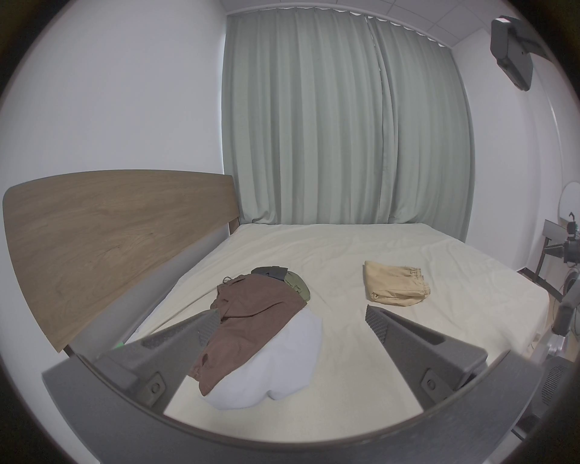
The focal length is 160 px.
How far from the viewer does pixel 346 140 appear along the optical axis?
1228mm

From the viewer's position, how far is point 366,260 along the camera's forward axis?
27.26 inches

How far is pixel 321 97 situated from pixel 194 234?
4.869 ft

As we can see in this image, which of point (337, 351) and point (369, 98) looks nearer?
point (337, 351)

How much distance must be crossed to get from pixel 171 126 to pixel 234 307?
0.95m

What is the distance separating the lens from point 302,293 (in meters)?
0.51

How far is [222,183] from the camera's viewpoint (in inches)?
44.98

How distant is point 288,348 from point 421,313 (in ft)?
1.45

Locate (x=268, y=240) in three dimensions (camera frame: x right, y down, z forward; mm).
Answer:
(-145, 54, 1042)

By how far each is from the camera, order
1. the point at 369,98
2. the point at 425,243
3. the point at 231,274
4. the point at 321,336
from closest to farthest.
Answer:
the point at 321,336 → the point at 231,274 → the point at 425,243 → the point at 369,98

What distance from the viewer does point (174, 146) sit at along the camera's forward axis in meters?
0.67

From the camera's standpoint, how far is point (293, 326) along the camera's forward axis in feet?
1.19

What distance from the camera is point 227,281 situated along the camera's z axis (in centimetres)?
53.9

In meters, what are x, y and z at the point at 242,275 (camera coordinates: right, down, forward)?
(-0.177, 0.163, 0.562)

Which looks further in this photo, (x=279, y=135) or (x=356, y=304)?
(x=279, y=135)

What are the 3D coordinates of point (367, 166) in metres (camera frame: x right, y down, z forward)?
(0.716, -0.607, 1.298)

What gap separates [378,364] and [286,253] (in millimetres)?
656

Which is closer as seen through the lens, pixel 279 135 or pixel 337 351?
pixel 337 351

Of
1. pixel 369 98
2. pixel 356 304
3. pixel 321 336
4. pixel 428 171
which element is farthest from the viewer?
pixel 428 171

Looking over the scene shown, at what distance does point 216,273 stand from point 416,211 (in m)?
1.84

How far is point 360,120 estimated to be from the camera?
1.17m

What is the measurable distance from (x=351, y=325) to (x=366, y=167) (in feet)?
4.49

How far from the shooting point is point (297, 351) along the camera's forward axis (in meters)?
0.30
